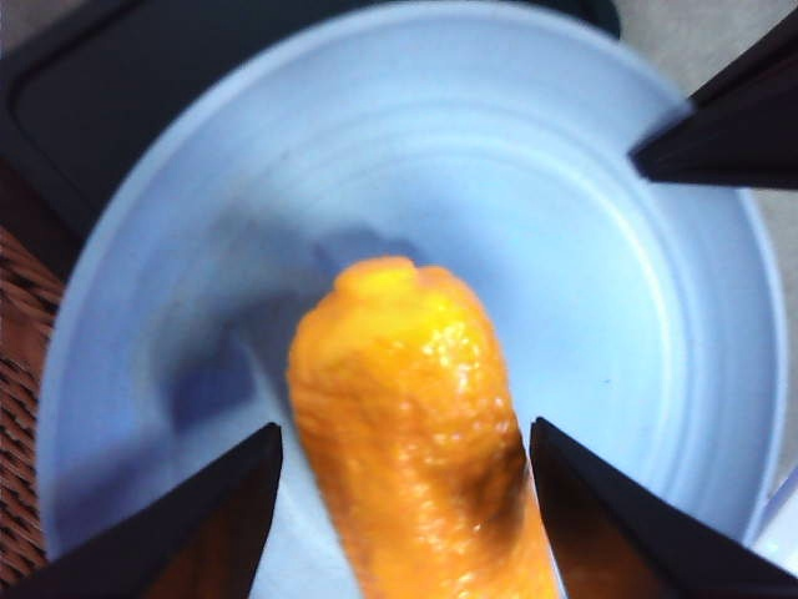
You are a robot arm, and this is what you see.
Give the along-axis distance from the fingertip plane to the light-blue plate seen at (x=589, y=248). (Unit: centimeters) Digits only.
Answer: 7.8
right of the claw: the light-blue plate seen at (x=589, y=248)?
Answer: yes
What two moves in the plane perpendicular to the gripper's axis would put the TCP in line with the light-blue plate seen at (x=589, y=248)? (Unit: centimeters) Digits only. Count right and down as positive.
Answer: 5.9, -2.1
